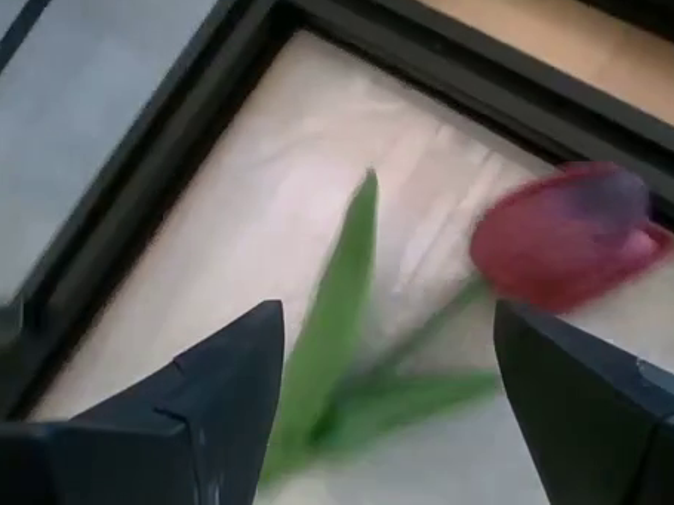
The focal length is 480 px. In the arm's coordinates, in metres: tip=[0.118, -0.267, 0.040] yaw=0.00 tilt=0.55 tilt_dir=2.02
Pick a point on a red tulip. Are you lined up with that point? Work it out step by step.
Red tulip: pixel (568, 237)
Where the gripper would land: (425, 312)
Offset right in the image ≈ 0.043 m
Offset up in the image ≈ 0.022 m
Image right, in the arm's axes = (cos(yaw), sin(yaw)) = (cos(0.00), sin(0.00)) = (1.000, 0.000)
Image up, in the arm's axes = (-sin(yaw), cos(yaw)) = (0.000, 1.000)
Move = offset right × image right + offset up × image up = 0.043 × (1.000, 0.000) + 0.022 × (0.000, 1.000) = (0.043, 0.022) m
New position = tip + move = (0.118, -0.267) + (0.043, 0.022) = (0.161, -0.245) m
Distance to move = √(0.043² + 0.022²) = 0.048 m
Lined up (within 0.02 m)? 0.048 ≥ 0.02, so no
